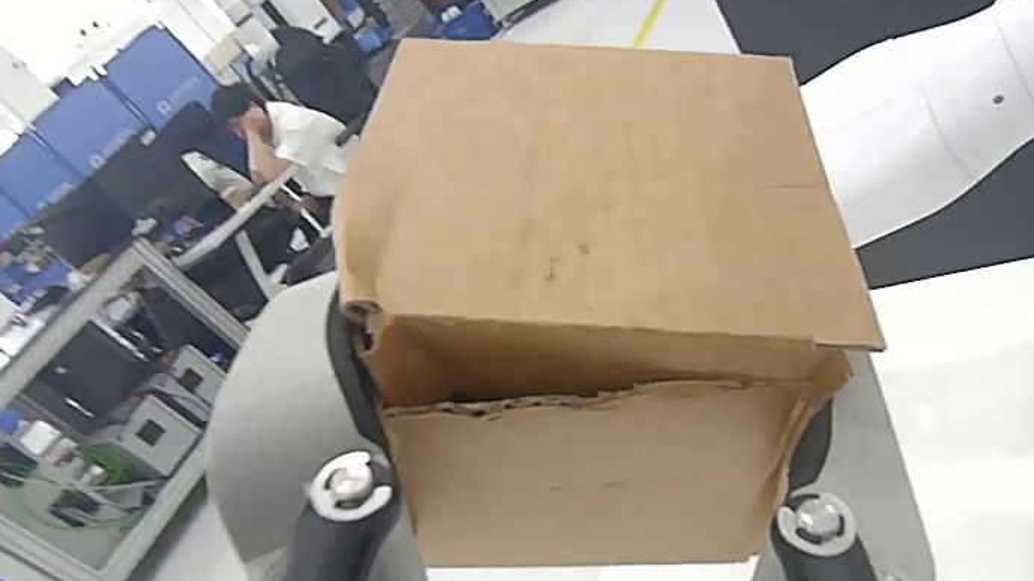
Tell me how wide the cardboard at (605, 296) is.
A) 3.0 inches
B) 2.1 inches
A
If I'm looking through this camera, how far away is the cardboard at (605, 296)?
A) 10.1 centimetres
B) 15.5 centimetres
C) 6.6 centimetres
A
